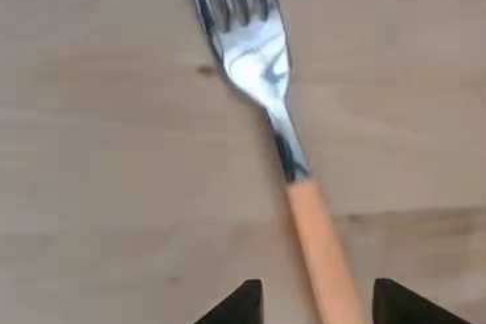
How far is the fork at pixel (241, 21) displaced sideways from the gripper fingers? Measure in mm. 20 mm left
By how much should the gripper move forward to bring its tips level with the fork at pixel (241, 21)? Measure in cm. about 4.8 cm
